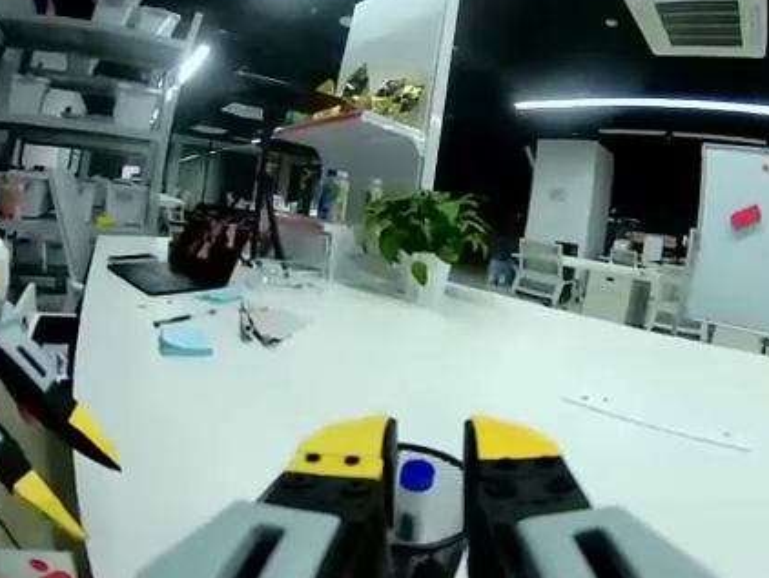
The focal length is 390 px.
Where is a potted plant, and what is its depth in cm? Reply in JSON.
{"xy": [421, 232], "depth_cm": 100.0}
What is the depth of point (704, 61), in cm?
236.2
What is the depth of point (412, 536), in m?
0.125
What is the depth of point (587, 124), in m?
5.238
